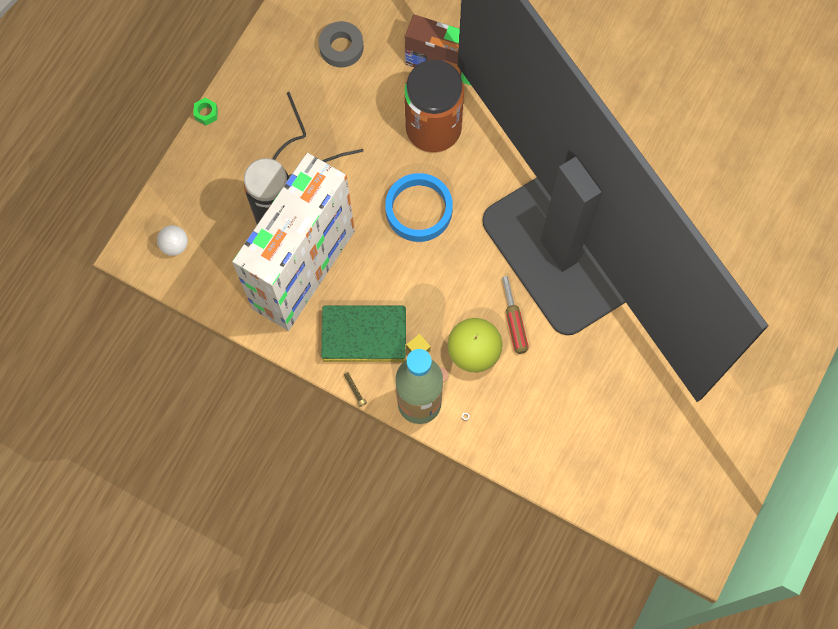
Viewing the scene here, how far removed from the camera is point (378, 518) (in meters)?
2.53

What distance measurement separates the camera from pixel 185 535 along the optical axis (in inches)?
99.25

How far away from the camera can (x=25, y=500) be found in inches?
100.00

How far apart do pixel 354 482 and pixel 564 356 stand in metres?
0.81

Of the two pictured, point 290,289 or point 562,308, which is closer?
point 290,289

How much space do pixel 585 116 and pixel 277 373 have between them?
122.5 cm

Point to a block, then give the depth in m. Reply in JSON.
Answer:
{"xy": [418, 344], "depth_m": 1.828}

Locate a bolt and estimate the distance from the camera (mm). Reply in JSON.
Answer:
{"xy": [355, 390], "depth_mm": 1826}

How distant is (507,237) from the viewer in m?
1.89

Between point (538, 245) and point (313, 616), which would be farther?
point (313, 616)

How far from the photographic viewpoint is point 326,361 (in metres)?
1.84

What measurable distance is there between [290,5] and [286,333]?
0.51 meters

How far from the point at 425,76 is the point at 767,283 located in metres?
0.56

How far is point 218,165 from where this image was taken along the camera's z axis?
6.326ft

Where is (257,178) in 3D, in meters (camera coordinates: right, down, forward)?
(-0.214, -0.180, 1.774)

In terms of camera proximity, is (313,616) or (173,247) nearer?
(173,247)

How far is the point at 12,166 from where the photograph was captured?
2.73 meters

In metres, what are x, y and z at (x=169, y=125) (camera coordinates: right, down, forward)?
(-0.512, -0.387, 2.754)

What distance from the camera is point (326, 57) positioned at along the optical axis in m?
1.96
